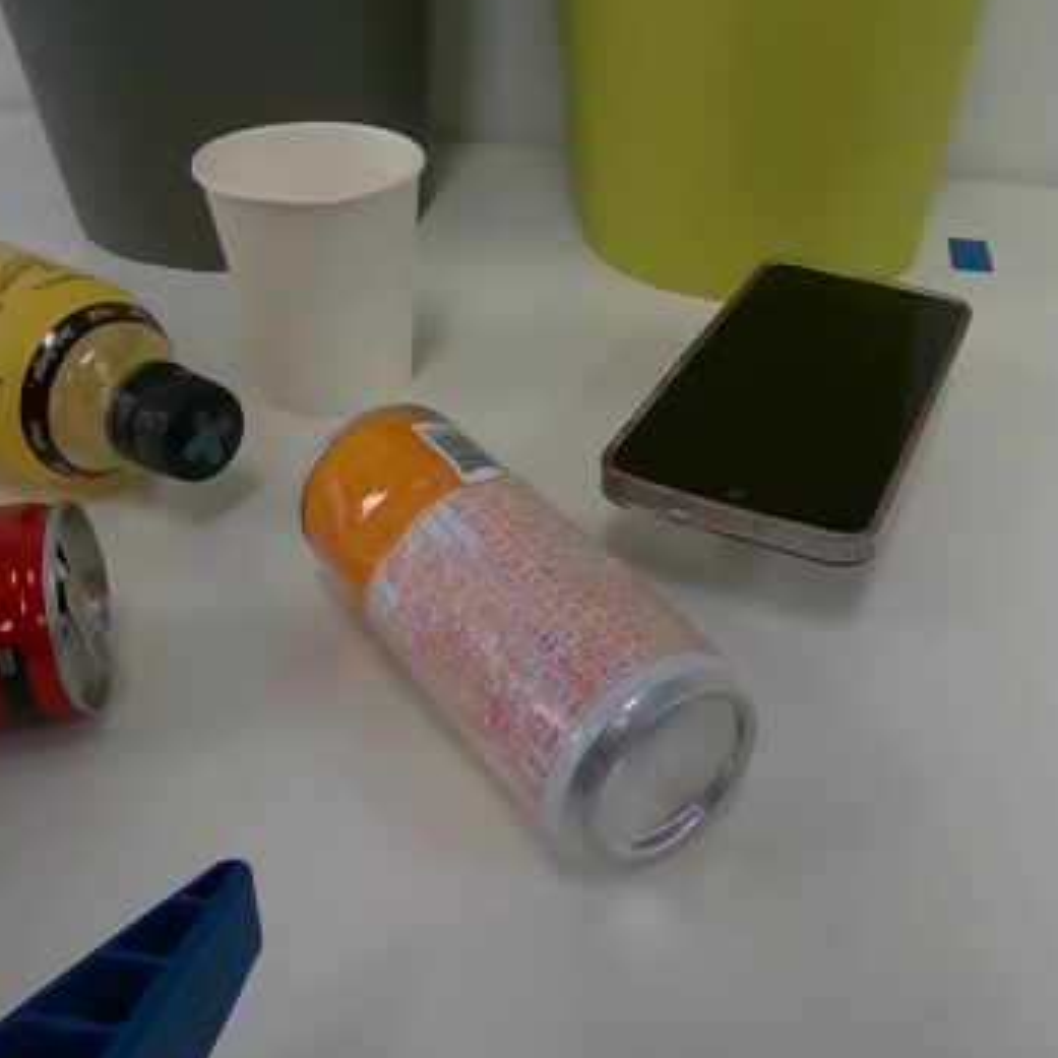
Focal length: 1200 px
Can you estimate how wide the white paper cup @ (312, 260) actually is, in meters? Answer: 0.06
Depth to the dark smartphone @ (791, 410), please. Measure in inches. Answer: 14
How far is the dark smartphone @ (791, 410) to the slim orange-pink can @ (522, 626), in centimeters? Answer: 13
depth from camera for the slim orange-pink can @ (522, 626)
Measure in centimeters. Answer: 26
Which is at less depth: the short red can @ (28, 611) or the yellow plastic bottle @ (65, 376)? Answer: short red can
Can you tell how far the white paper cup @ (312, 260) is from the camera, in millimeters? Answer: 371
